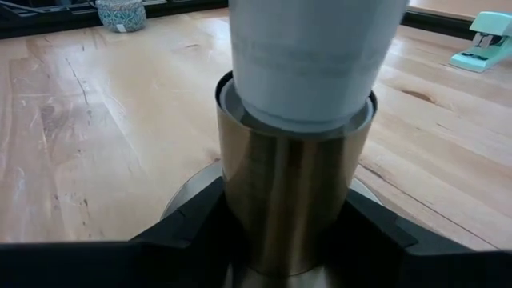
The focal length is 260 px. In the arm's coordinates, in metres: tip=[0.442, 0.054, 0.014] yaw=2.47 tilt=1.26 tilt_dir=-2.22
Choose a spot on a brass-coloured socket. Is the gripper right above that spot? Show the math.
Brass-coloured socket: pixel (295, 192)
Going straight down, the gripper lands at: (282, 225)
Gap right in the picture ≈ 0.001 m
Gap up in the picture ≈ -0.032 m, ignoring height (the point only appears above the landing spot because of the viewpoint)
Picture right, in the arm's axes = (cos(yaw), sin(yaw)) = (cos(2.47), sin(2.47)) = (-0.783, 0.622)
Picture up, in the arm's axes = (-sin(yaw), cos(yaw)) = (-0.622, -0.783)
Move = gap right * picture right + gap up * picture up = 0.001 * (-0.783, 0.622) + (-0.032) * (-0.622, -0.783) = (0.019, 0.026) m
New position = tip + move = (0.442, 0.054) + (0.019, 0.026) = (0.461, 0.080) m
Length of the move = sqrt(0.019^2 + 0.026^2) = 0.032 m
Lined up (within 0.02 m)? 0.032 >= 0.02, so no
